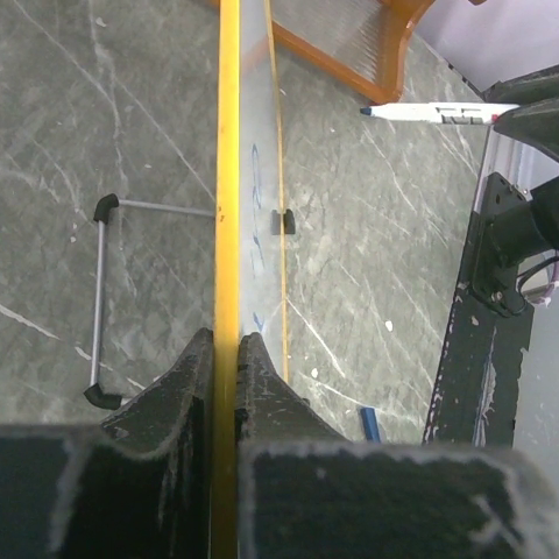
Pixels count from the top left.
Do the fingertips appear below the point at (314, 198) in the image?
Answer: yes
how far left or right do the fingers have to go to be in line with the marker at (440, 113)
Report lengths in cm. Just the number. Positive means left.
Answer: -9.4
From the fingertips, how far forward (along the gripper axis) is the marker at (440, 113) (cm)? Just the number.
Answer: 13.3
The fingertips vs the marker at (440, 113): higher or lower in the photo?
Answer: lower
